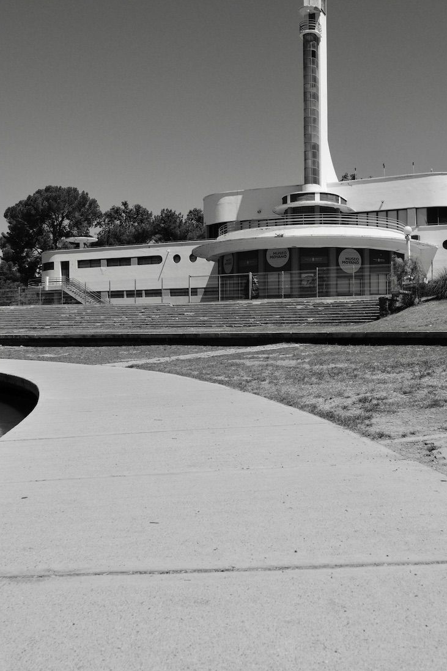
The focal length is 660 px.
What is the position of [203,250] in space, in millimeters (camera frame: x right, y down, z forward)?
(-1437, -6095, 46676)

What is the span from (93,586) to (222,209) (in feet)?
177

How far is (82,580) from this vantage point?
2891 millimetres

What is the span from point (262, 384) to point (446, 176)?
4487 cm

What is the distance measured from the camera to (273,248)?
144ft

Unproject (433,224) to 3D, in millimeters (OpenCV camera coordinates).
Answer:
(16101, -8491, 49939)

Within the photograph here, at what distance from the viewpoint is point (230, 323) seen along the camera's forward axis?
31262mm

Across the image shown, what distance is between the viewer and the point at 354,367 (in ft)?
38.8

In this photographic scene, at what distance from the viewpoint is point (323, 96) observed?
53.5 metres

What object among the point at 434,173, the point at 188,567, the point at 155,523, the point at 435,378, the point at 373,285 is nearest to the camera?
the point at 188,567

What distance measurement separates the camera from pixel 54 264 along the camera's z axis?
54886 millimetres

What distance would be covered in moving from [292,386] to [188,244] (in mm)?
41436

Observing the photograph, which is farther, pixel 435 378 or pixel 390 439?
pixel 435 378

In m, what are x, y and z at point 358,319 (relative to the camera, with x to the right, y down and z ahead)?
(6.11, -0.74, 29.75)

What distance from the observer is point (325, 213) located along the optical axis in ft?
158

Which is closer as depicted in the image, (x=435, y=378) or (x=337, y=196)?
(x=435, y=378)

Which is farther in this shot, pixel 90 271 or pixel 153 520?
pixel 90 271

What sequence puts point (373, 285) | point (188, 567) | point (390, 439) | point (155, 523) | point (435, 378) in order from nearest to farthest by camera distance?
point (188, 567) → point (155, 523) → point (390, 439) → point (435, 378) → point (373, 285)

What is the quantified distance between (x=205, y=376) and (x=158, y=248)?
1599 inches

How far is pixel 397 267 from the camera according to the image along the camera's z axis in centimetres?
3395

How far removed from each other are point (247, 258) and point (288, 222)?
3.83 m

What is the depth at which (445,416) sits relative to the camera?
22.5ft

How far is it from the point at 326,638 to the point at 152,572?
0.94 metres
